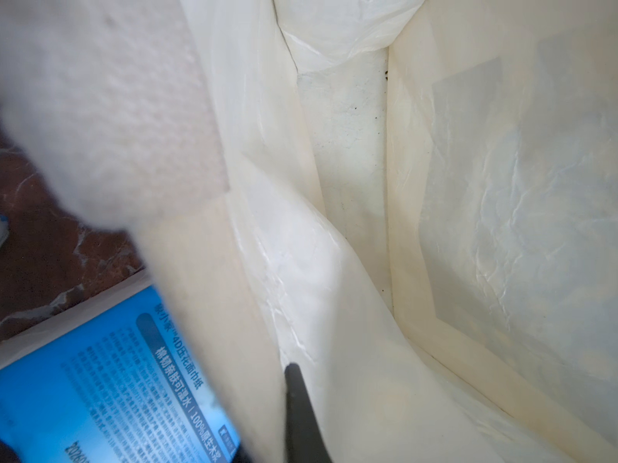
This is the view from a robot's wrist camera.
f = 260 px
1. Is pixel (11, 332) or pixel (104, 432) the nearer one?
Pixel (104, 432).
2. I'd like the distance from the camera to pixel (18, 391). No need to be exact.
9 cm.
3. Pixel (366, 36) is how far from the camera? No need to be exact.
20 cm.
